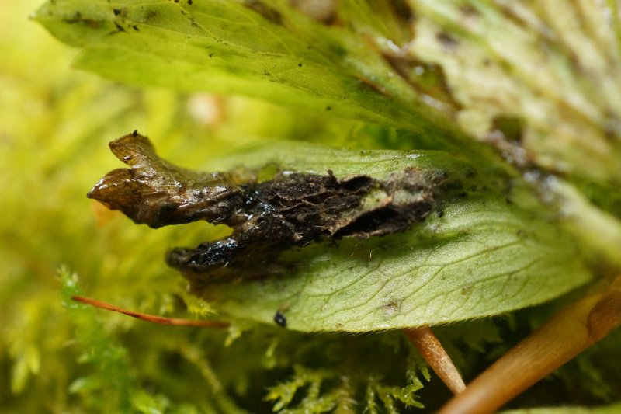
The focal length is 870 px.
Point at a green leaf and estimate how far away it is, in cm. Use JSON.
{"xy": [412, 261], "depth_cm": 4.5}
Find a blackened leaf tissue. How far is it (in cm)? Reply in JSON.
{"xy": [258, 207], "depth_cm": 4.6}
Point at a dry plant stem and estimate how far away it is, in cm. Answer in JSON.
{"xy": [150, 316], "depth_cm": 5.0}
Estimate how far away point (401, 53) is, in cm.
4.3
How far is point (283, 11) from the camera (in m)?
0.043
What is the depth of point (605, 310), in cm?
4.3
